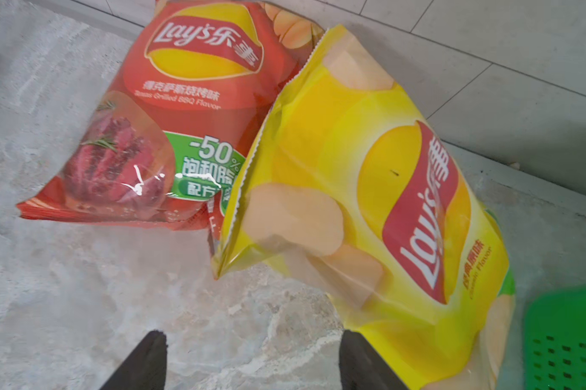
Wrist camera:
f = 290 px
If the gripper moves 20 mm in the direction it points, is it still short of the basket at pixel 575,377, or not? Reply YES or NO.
YES
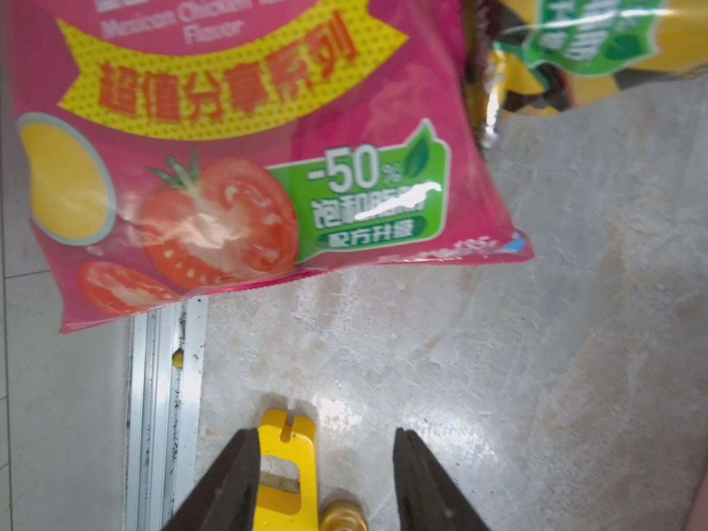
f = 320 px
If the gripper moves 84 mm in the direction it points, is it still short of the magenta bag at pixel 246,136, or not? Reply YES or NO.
NO
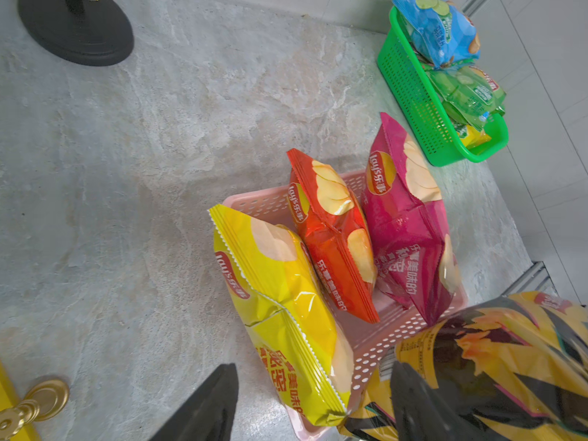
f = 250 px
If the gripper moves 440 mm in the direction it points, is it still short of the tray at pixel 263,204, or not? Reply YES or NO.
NO
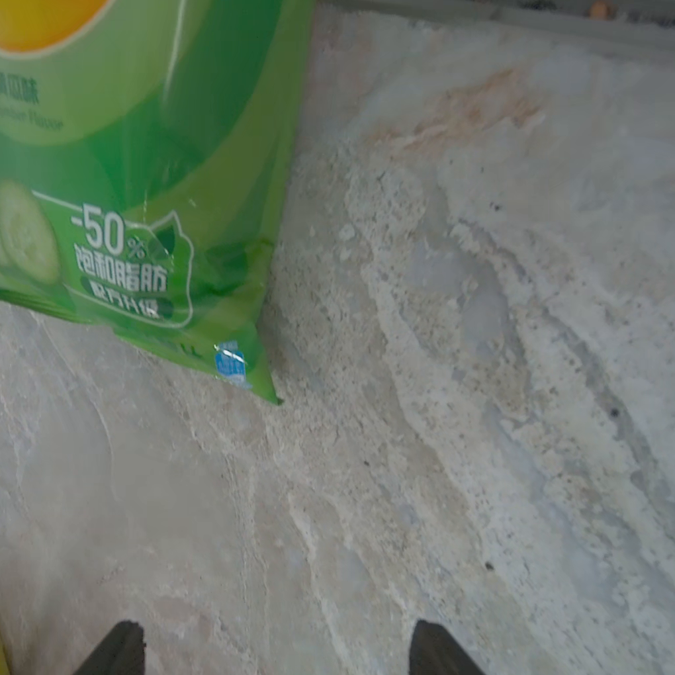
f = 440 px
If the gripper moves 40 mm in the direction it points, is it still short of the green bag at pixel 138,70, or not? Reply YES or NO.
YES
